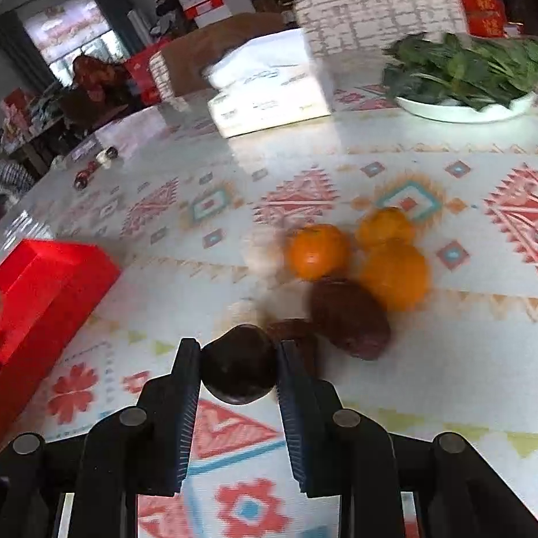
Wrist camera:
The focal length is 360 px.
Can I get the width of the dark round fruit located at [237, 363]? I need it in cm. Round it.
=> 3 cm
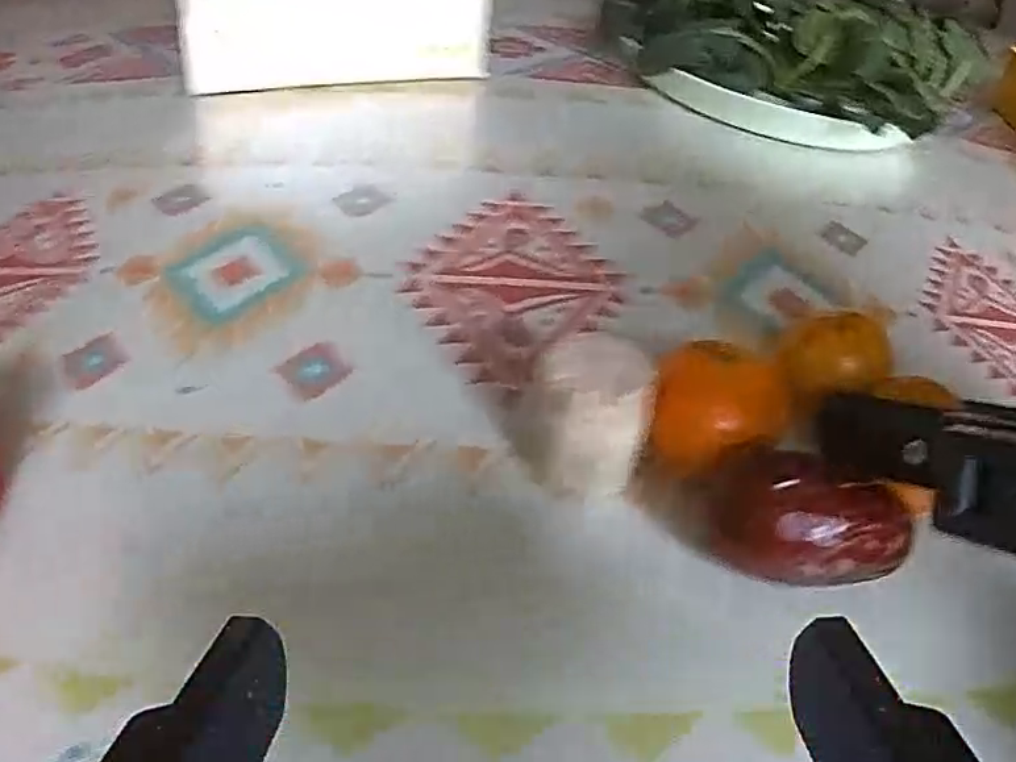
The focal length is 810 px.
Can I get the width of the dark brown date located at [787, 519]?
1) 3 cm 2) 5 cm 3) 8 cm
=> 1
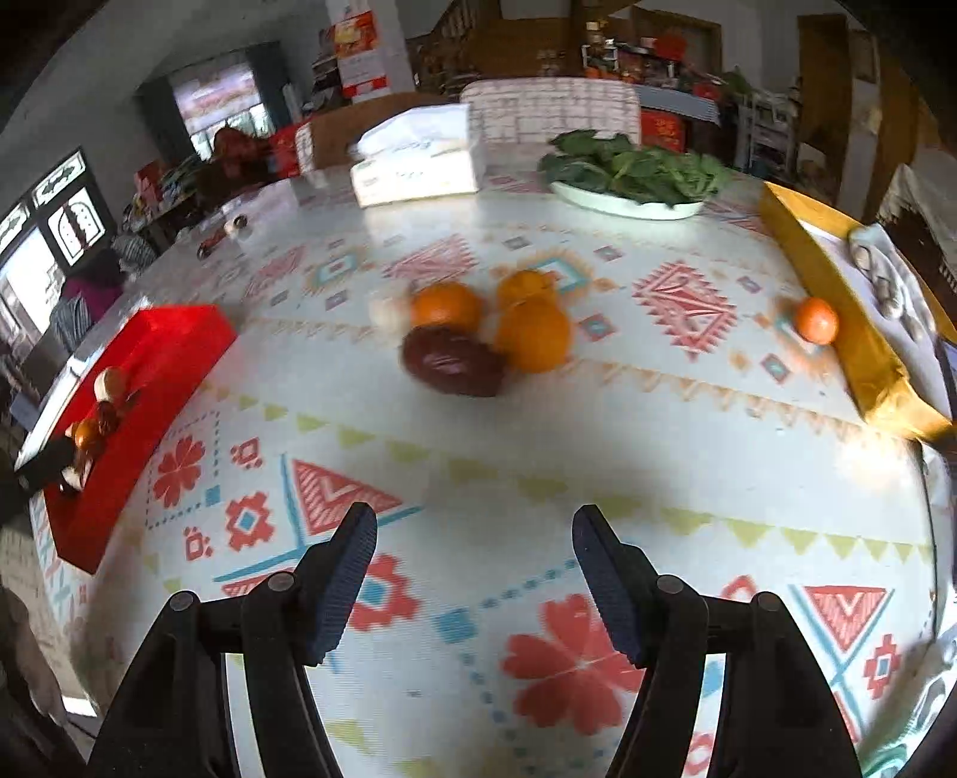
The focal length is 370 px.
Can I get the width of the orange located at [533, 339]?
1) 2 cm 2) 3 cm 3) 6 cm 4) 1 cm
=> 2
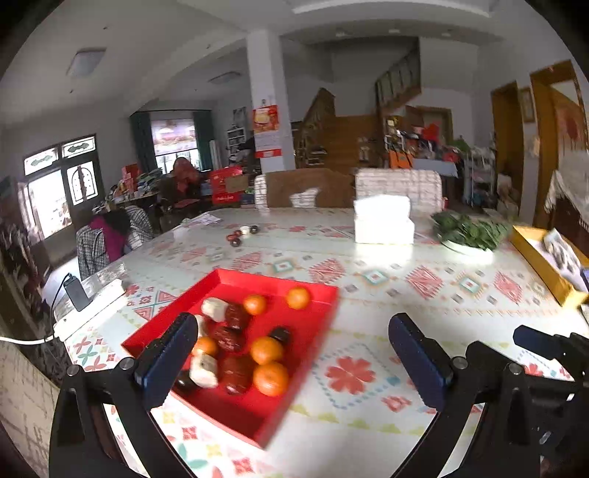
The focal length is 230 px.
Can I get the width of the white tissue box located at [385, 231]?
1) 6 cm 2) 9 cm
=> 1
